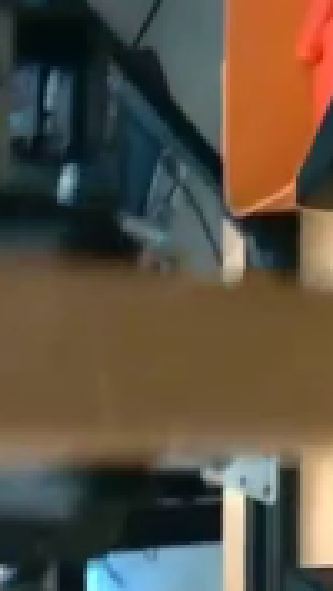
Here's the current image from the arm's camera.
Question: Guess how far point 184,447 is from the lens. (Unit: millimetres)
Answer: about 96 mm

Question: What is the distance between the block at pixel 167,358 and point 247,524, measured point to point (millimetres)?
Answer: about 577 mm

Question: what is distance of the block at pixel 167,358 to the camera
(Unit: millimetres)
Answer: about 98 mm

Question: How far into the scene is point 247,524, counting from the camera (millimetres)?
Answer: about 631 mm

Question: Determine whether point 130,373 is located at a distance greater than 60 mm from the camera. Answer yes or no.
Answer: yes

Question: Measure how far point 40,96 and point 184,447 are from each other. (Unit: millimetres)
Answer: about 128 mm

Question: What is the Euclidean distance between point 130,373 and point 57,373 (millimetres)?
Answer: about 10 mm

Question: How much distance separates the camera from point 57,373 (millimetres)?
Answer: about 93 mm

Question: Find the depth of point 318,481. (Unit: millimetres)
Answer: about 536 mm

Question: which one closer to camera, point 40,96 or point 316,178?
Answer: point 316,178

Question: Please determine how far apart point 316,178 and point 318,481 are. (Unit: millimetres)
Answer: about 474 mm

